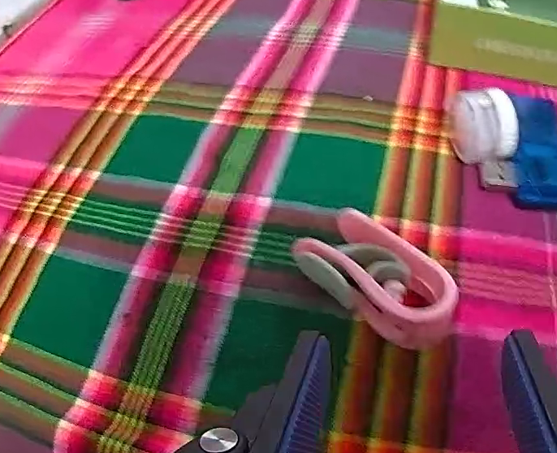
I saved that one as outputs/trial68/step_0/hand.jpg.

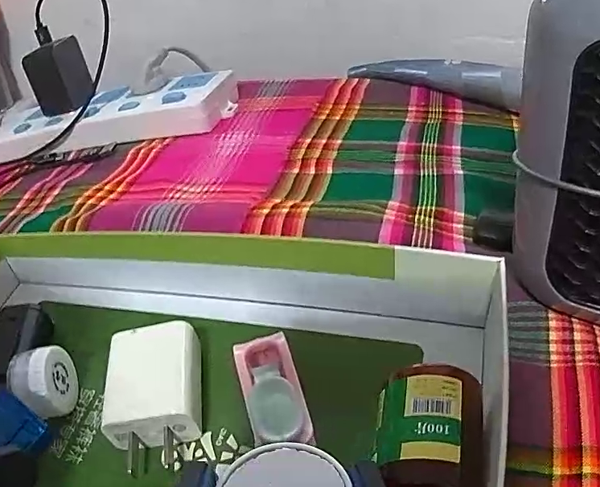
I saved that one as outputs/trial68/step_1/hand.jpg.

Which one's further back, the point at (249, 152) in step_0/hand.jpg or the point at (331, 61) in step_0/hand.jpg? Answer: the point at (331, 61) in step_0/hand.jpg
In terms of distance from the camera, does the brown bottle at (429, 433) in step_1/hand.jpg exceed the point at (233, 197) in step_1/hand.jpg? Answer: no
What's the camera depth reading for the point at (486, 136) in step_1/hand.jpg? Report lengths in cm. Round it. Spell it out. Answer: thirty-one centimetres
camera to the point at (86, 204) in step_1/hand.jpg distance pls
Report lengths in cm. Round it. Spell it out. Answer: twenty-nine centimetres
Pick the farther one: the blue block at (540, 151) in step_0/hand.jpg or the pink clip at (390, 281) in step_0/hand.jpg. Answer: the blue block
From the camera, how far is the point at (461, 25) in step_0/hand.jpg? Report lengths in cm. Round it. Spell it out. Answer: twenty centimetres
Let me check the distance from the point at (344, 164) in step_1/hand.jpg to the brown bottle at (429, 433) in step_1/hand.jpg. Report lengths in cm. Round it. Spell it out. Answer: twenty centimetres
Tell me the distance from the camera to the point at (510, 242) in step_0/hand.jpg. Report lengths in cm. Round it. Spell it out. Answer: sixteen centimetres
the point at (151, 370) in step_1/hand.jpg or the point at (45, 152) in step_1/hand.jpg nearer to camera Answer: the point at (151, 370) in step_1/hand.jpg
